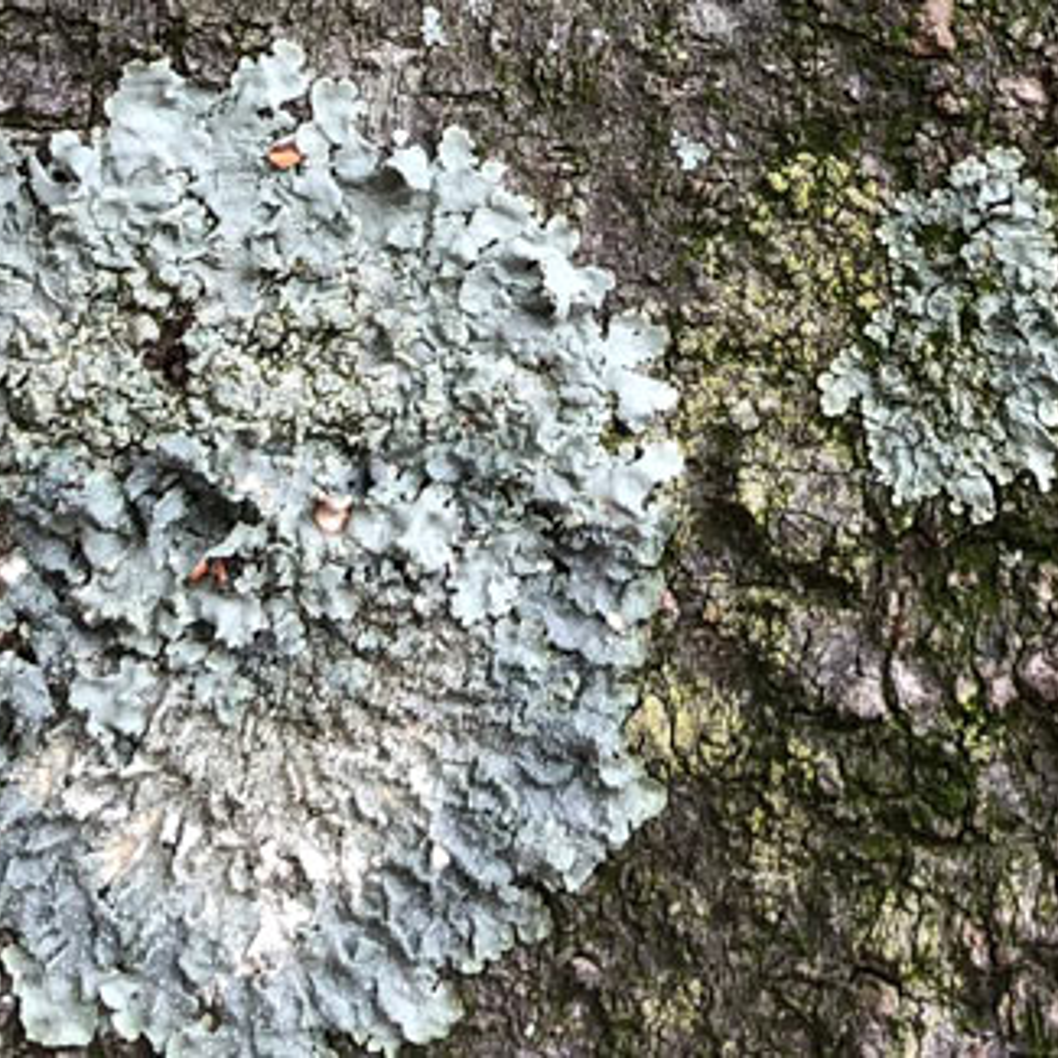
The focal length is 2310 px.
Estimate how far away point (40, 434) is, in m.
0.336
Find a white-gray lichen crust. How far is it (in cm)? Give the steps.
Pixel: (965, 343)
Endpoints: (948, 506), (994, 151)
Apparent size = √((994 − 948)² + (506 − 151)²) = 358 px
Physical size ≈ 5.3 cm
Distance = focal length × physical size ÷ apparent size = 2310 × 5.3 ÷ 358 = 34.2 cm
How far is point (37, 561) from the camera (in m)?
0.338
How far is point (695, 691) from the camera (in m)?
0.343
